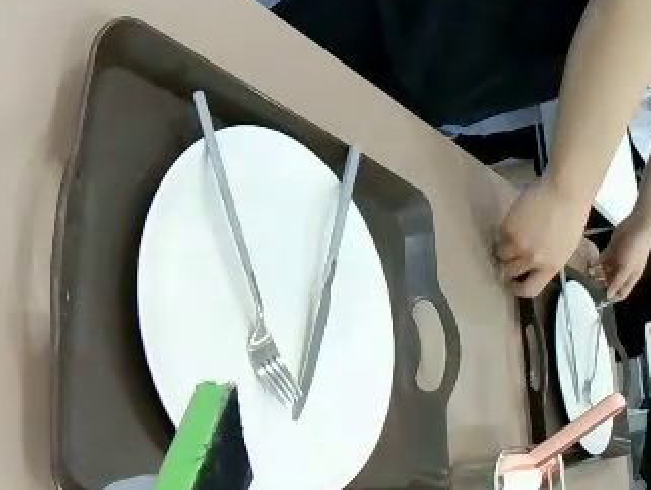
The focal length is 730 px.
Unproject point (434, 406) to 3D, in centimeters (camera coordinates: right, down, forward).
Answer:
(9.5, 14.6, 64.3)

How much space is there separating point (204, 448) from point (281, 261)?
0.392 m

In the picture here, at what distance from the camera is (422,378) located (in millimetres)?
664

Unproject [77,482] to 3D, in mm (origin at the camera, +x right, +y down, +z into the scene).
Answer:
(-133, 125, 360)

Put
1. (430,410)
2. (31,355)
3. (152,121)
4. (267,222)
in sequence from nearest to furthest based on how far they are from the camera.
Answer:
(31,355) → (152,121) → (267,222) → (430,410)

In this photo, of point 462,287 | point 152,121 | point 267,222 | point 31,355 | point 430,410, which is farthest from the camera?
point 462,287

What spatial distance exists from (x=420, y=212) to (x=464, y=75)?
0.213m

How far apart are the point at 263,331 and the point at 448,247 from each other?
333 millimetres

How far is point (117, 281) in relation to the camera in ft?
1.349

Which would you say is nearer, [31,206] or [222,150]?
[31,206]

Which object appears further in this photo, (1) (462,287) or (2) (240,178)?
(1) (462,287)

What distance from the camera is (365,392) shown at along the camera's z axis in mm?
550

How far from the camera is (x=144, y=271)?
1.319ft

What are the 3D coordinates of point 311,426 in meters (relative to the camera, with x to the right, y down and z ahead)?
(-0.012, 0.126, 0.499)

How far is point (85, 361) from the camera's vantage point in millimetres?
383

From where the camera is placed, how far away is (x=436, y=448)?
627mm

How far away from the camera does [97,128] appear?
1.376ft

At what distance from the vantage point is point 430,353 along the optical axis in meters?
0.684

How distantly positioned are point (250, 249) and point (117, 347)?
12.6 cm

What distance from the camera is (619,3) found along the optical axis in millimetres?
595

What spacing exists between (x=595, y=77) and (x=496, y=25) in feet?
0.510

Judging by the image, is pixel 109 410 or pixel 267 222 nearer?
pixel 109 410

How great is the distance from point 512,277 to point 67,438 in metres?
0.605
